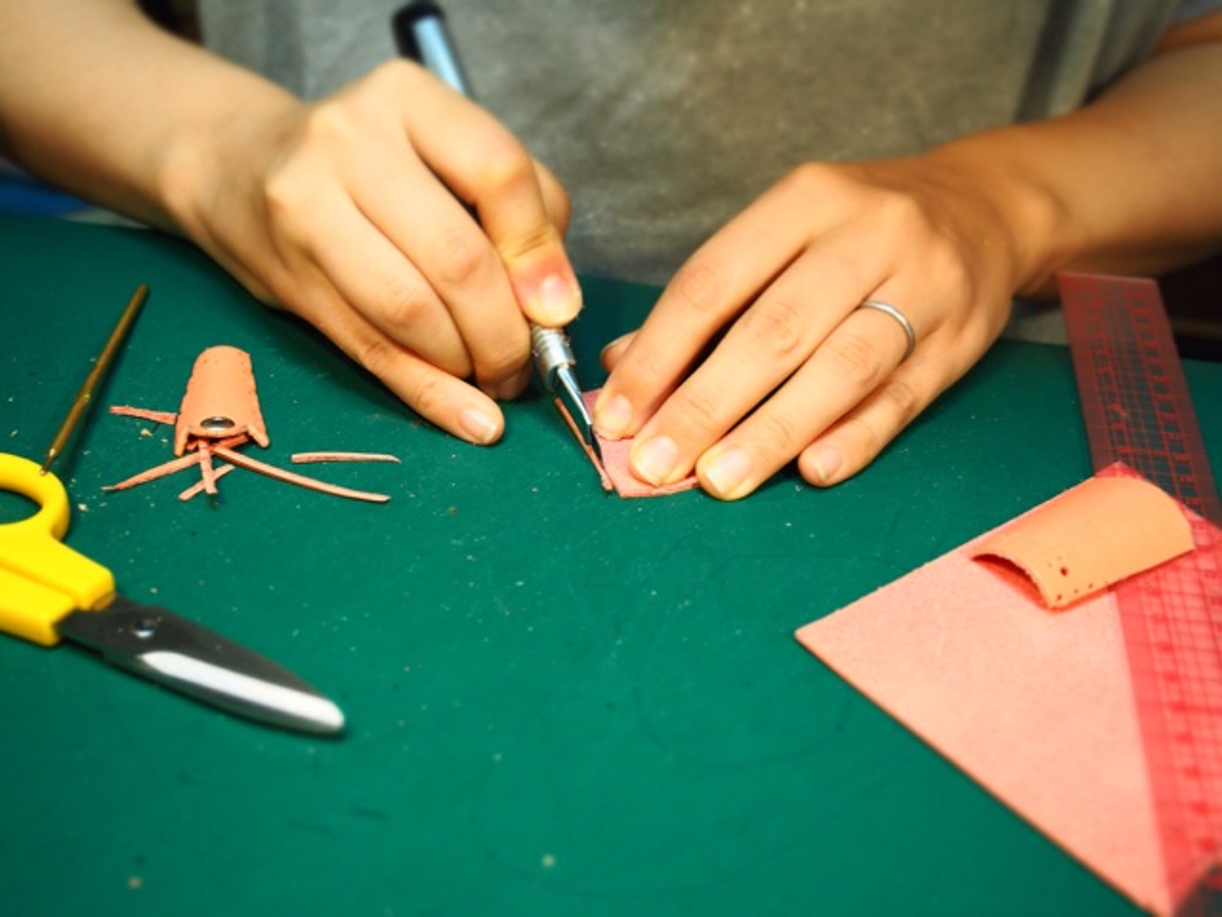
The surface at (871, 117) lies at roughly 719 millimeters from the camera.
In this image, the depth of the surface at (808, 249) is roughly 559 millimeters.
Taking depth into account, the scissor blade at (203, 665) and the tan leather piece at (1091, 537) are 251 millimeters apart.
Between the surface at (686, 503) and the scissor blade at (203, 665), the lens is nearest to the scissor blade at (203, 665).
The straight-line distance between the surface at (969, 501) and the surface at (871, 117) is 243 millimeters.
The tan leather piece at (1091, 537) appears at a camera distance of 494 millimeters.
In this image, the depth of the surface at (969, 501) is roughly 533 millimeters.
